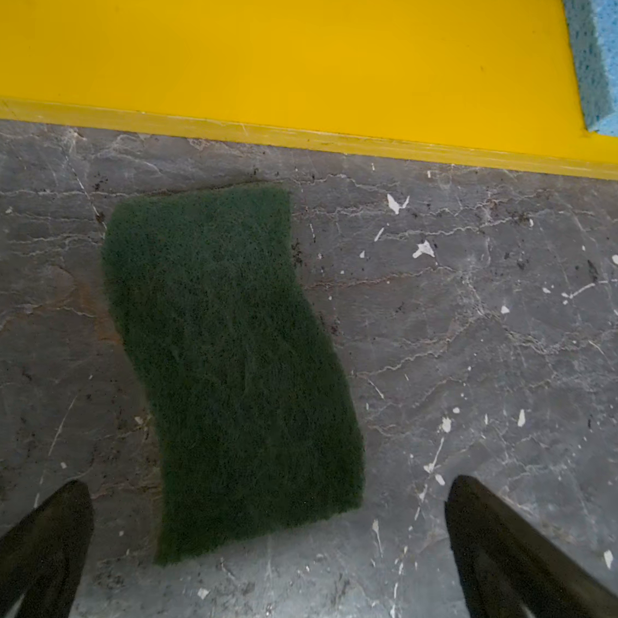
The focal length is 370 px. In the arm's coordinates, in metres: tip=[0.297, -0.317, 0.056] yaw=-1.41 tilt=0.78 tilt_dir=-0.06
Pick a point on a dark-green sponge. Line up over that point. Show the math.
Dark-green sponge: pixel (229, 347)
Spot straight below the gripper: (256, 492)
Error right in the picture ≈ -0.010 m
Error up in the picture ≈ 0.042 m
Picture right, in the arm's axes = (cos(yaw), sin(yaw)) = (cos(-1.41), sin(-1.41)) = (0.160, -0.987)
Picture up, in the arm's axes = (-sin(yaw), cos(yaw)) = (0.987, 0.160)
Move = error right × picture right + error up × picture up = -0.010 × (0.160, -0.987) + 0.042 × (0.987, 0.160) = (0.040, 0.017) m
Goal = tip + move = (0.297, -0.317) + (0.040, 0.017) = (0.337, -0.300) m
Distance to move = √(0.040² + 0.017²) = 0.043 m
Lined up to begin with (within 0.02 m)? 0.043 ≥ 0.02, so no
